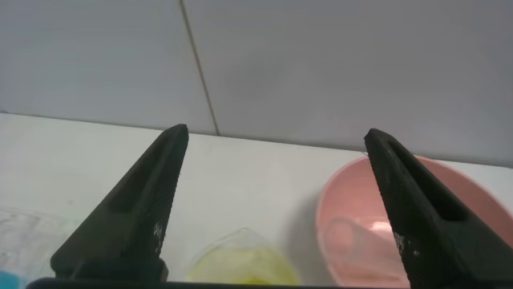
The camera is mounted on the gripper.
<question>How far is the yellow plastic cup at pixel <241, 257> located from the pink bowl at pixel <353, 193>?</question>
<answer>129 mm.</answer>
